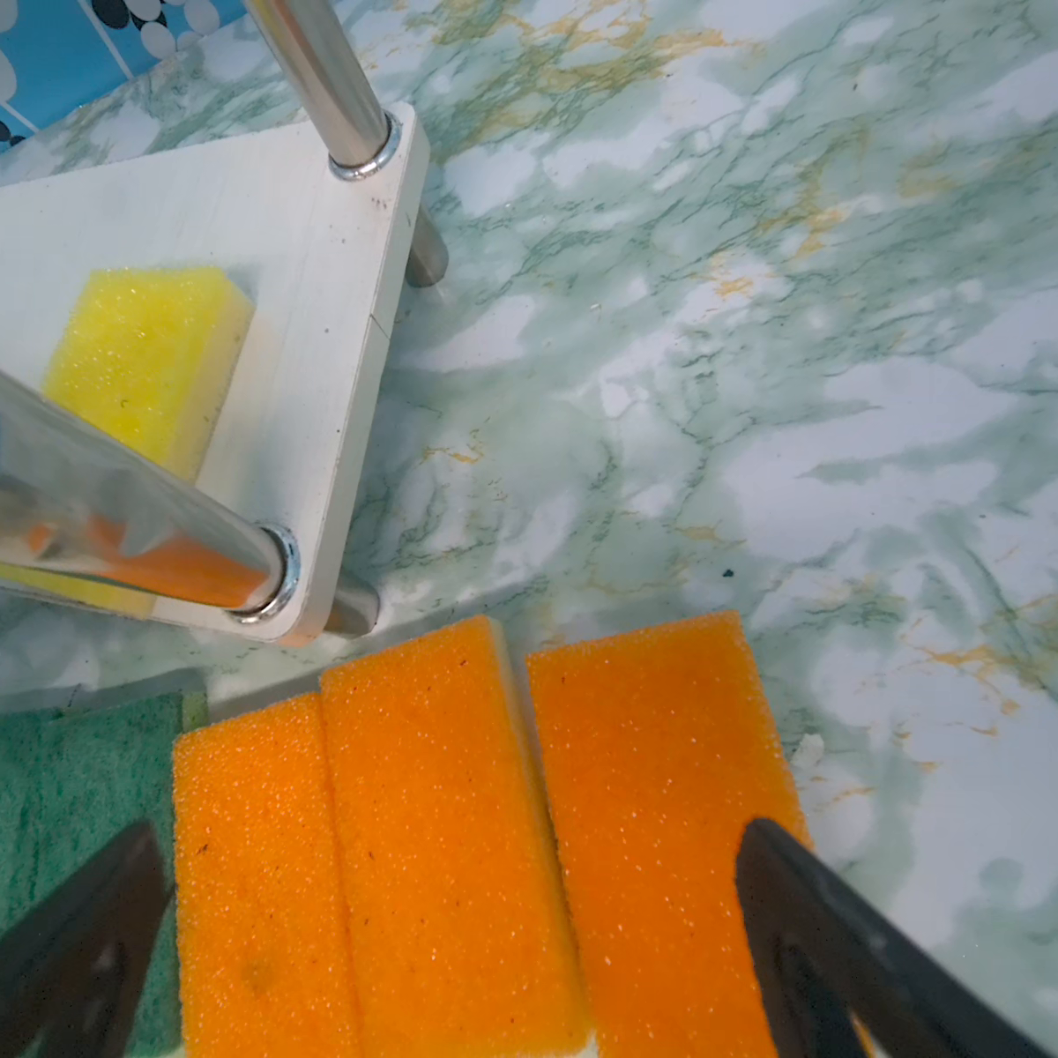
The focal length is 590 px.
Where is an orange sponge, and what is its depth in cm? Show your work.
Location: (661, 751)
Edges: (564, 868), (804, 822)
Apparent span = √((804 − 564)² + (868 − 822)²) = 244 px
True span ≈ 6.6 cm
Distance from the camera = focal length × true span ÷ apparent span = 590 × 6.6 ÷ 244 = 16.0 cm
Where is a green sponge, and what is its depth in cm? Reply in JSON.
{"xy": [50, 777], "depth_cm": 25.2}
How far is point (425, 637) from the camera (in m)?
0.209
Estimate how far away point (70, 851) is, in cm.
23.7
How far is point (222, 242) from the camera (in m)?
0.246
